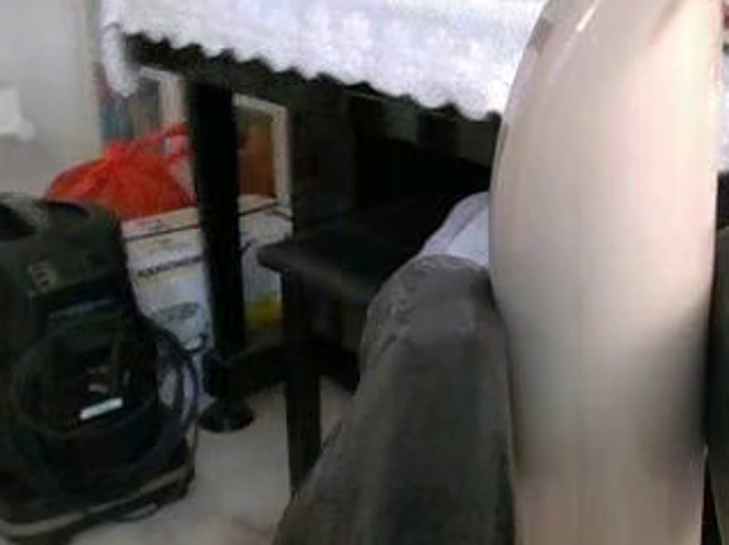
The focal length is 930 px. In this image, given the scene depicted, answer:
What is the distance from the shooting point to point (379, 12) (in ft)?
3.011

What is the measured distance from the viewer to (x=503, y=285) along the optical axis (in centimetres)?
8.6

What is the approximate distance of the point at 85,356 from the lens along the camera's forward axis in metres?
1.153

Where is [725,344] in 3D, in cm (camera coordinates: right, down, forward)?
(3.2, 0.6, 7.8)

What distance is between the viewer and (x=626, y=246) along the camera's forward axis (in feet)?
0.252

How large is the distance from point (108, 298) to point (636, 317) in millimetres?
1138

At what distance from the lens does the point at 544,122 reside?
7.7 cm

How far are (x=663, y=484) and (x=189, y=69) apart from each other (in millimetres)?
1119

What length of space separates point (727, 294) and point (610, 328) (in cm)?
1.2

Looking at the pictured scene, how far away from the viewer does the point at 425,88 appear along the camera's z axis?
0.888 metres

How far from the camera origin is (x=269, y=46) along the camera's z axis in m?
1.033

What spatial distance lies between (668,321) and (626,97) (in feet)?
0.071

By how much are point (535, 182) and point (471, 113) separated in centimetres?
79.1

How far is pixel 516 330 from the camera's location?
86mm

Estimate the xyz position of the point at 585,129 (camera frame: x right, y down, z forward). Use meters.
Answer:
(0.018, -0.012, 0.074)

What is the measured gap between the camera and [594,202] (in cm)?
7.6

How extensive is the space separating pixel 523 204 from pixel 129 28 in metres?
1.203

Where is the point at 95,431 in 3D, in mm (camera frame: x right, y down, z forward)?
(-324, 195, 1185)
